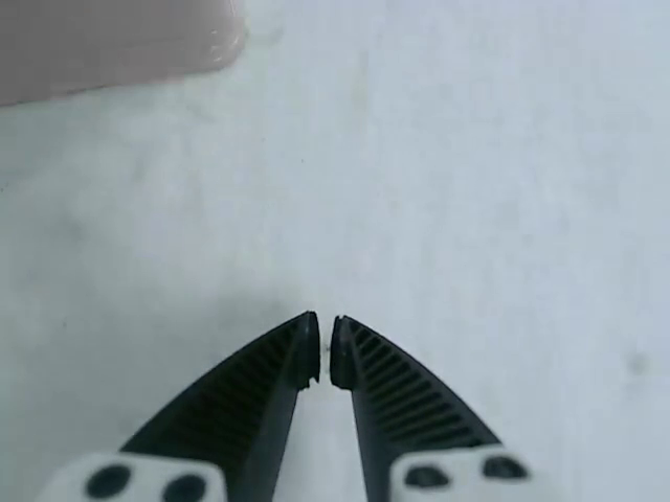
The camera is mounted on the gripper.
- What depth does the camera see point (322, 480) at? Answer in cm.
- 16.3 cm
- Less than 11 cm between the lens and point (431, 139)?
- no
- Determine the distance from point (431, 139) to point (22, 201). Answer in cm.
- 16.0 cm
- Depth of point (22, 201) from the viewer? Answer in cm.
- 17.8 cm
- What's the length of the vector from point (233, 67) to point (322, 480)? Answer in cm.
- 16.1 cm
- Determine whether point (233, 67) or point (315, 455) is closer to the camera.
- point (315, 455)
- What distance separates point (17, 462) from the camera? Answer in cm.
- 15.8 cm
